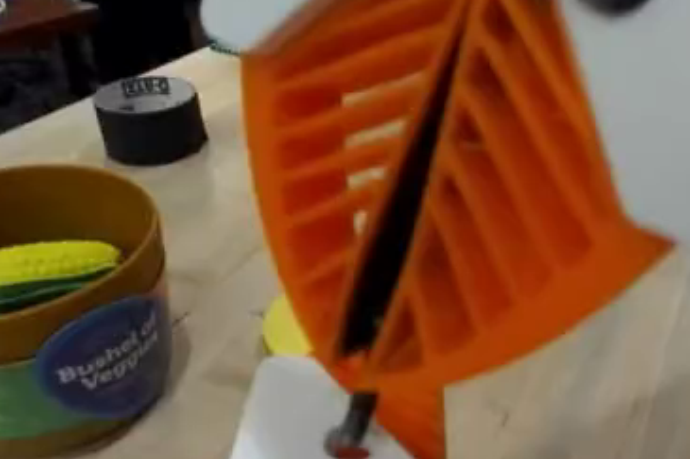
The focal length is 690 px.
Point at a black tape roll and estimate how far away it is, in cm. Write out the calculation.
Position in the image: (148, 106)
Opposite edges: (102, 131), (199, 108)
Span in pixels = √((199 - 102)² + (131 - 108)²) = 100 px
Actual span ≈ 8.1 cm
Depth = focal length × actual span / span in pixels = 690 × 8.1 / 100 = 55.9 cm
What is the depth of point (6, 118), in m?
2.729
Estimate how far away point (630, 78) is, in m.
0.097
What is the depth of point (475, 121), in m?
0.119
